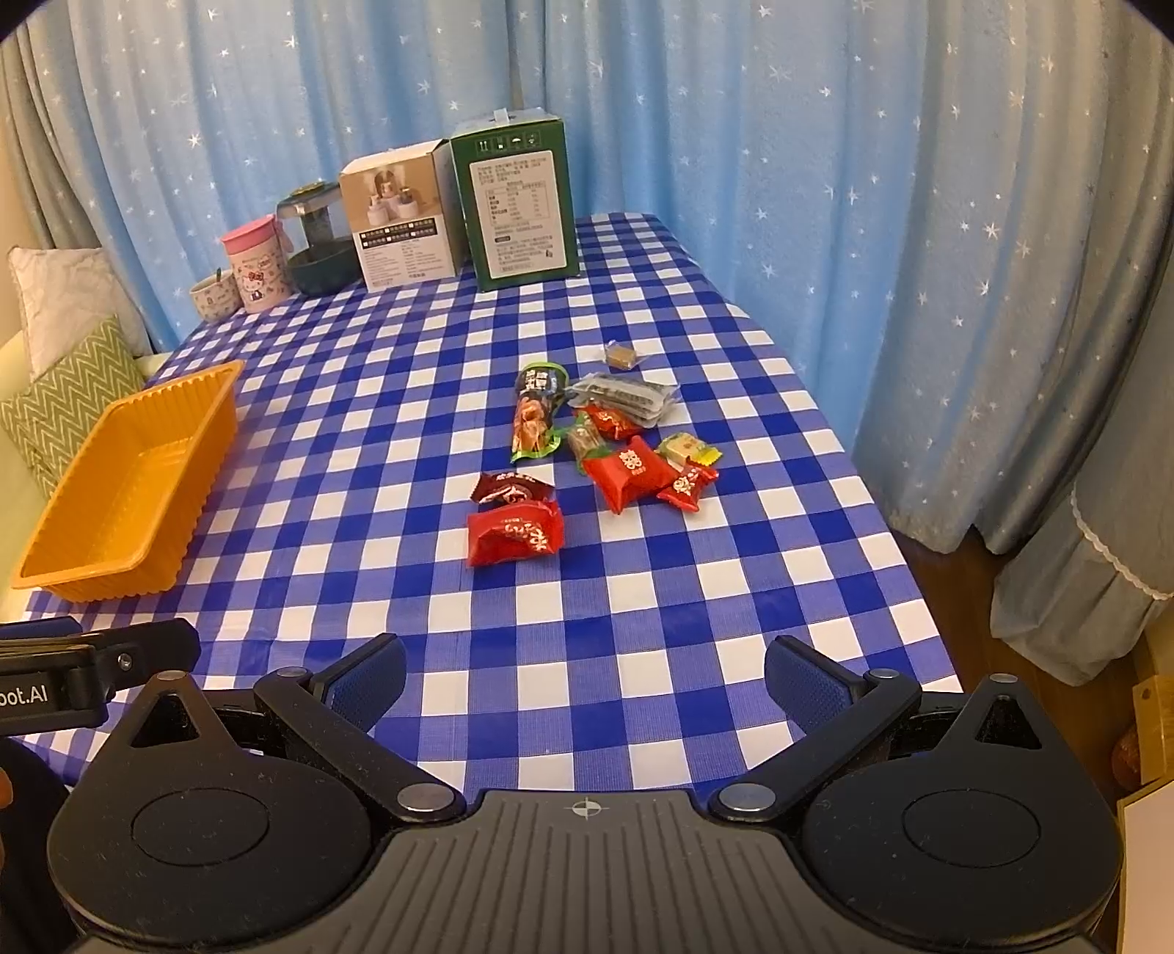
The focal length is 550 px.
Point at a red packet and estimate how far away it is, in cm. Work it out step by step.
Location: (527, 528)
Endpoints: (468, 538), (563, 523)
Span in the image = √((563 - 468)² + (538 - 523)²) = 96 px
True span ≈ 6.1 cm
Depth = focal length × true span / span in the image = 550 × 6.1 / 96 = 34.9 cm
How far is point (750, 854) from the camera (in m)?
0.047
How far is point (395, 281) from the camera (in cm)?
69.9
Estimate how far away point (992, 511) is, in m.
1.134
